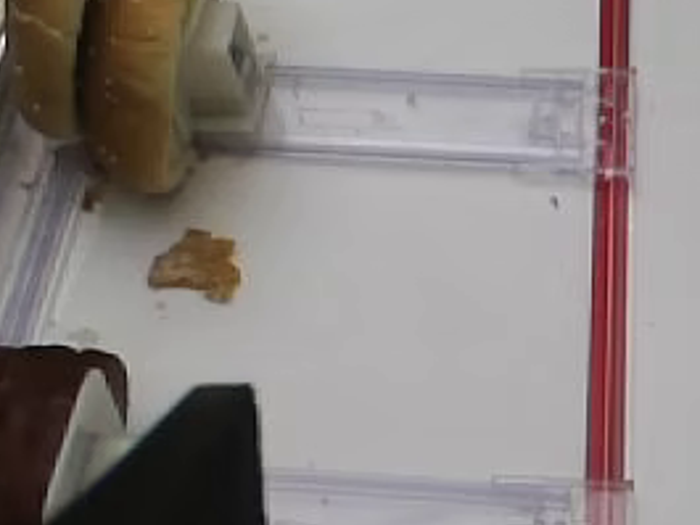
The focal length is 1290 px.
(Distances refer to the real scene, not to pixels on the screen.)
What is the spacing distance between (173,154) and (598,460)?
0.141 metres

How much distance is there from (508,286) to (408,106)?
0.231 ft

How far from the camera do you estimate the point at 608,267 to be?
0.367m

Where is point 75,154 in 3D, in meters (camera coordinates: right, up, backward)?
(-0.082, 0.033, -0.404)

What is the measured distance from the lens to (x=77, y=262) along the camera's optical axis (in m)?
0.385

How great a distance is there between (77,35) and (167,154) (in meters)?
0.042

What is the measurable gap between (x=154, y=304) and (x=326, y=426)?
62 mm

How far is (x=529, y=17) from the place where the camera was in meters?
0.413

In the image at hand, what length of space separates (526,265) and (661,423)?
0.195 feet

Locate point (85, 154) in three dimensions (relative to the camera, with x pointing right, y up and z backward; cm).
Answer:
(-7.9, 3.3, -40.4)

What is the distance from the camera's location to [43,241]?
39.0cm

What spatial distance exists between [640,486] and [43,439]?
147mm

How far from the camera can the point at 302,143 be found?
0.397 metres

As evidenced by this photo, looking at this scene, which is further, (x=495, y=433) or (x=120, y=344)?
(x=120, y=344)

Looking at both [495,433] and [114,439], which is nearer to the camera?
[114,439]

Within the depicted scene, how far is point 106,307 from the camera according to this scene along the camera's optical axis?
1.237 feet

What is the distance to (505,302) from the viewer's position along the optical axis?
365mm

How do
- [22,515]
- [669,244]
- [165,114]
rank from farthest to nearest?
[669,244]
[165,114]
[22,515]

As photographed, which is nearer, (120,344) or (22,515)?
(22,515)

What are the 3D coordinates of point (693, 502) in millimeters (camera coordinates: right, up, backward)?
(88, -62, -332)

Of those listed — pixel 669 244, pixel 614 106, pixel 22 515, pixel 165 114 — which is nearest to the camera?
pixel 22 515

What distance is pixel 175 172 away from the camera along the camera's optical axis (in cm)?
37.1

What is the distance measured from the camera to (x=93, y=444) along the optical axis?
0.309 metres
